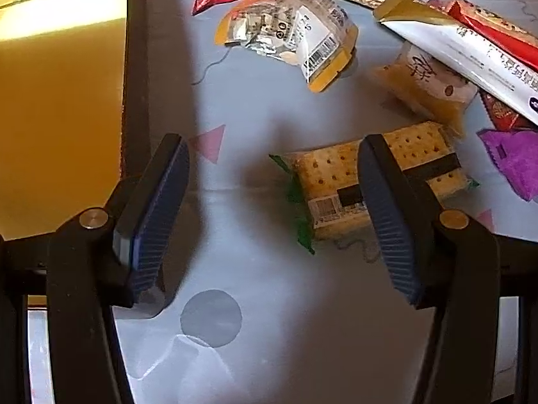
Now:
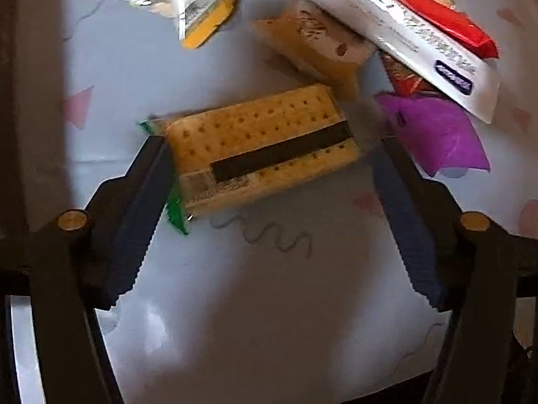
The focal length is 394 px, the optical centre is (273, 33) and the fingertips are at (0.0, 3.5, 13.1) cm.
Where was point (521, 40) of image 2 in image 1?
out of view
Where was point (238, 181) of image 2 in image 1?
[361, 206]
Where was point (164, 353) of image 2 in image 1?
[276, 364]
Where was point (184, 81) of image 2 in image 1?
[310, 120]
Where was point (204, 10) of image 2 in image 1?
[327, 58]
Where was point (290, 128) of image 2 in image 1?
[406, 160]
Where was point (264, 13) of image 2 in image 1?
[380, 60]
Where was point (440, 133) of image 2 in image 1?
[536, 163]
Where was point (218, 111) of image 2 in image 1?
[343, 146]
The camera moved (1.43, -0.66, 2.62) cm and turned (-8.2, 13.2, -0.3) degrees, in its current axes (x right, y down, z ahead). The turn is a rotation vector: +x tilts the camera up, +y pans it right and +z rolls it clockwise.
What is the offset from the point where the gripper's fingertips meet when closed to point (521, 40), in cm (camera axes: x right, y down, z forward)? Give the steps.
Same point in image 1: out of view, so can't triangulate
Depth ≈ 26.8 cm
Right of the camera ≈ 19.7 cm
Down from the camera ≈ 0.5 cm
Offset = (right, down, depth) − fingertips = (19.7, 0.5, 26.8) − (0.0, 3.5, 13.1) = (19.7, -3.0, 13.7) cm
Is that point where the fingertips would close? no
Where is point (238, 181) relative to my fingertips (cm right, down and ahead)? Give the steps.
Same point in image 1: (361, 206)
Lens distortion: too large to triangulate
Depth ≈ 15.3 cm
Right of the camera ≈ -1.4 cm
Down from the camera ≈ 6.0 cm
Offset = (right, down, depth) − fingertips = (-1.4, 6.0, 15.3) − (0.0, 3.5, 13.1) = (-1.4, 2.5, 2.2) cm
Is that point where the fingertips would close? no
